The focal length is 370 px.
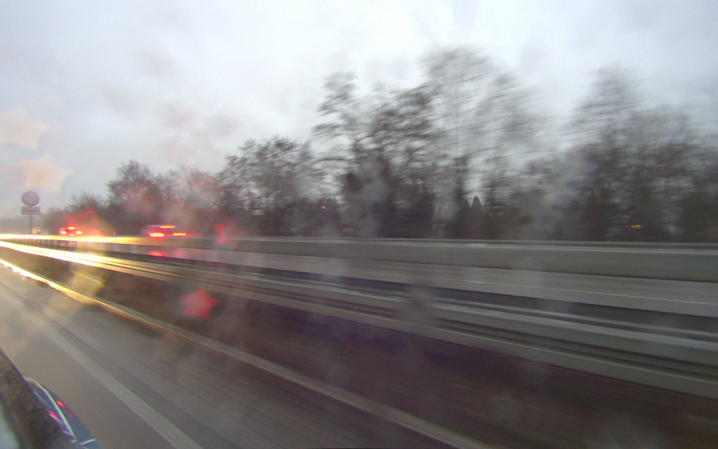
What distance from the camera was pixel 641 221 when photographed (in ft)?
52.4

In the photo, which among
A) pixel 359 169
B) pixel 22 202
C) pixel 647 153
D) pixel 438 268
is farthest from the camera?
pixel 359 169

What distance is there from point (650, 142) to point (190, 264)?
18.0 meters

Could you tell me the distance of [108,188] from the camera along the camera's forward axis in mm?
60259

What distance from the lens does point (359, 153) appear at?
28.1 meters

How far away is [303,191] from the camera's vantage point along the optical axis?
108ft

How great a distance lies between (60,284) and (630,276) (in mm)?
12217

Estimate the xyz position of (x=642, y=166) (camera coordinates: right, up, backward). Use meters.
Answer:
(11.98, 2.30, -15.47)

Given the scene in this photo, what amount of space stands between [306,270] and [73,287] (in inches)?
238

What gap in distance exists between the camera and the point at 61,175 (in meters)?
20.3

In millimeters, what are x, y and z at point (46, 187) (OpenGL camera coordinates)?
(-16468, 1871, -20004)

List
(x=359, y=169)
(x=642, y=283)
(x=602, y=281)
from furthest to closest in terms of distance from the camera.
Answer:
(x=359, y=169) > (x=602, y=281) > (x=642, y=283)

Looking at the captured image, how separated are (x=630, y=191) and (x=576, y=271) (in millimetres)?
17262

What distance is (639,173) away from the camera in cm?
1570

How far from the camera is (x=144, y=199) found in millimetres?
61284

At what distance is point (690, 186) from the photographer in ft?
47.7

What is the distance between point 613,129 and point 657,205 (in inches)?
194

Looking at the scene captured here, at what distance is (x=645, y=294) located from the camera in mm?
2471

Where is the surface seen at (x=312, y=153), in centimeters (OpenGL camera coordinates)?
(-326, 530, -2945)

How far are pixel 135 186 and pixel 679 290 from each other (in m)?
60.9

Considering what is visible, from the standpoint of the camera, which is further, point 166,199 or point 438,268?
point 166,199

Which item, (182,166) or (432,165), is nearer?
(432,165)

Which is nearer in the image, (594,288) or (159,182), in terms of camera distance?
(594,288)
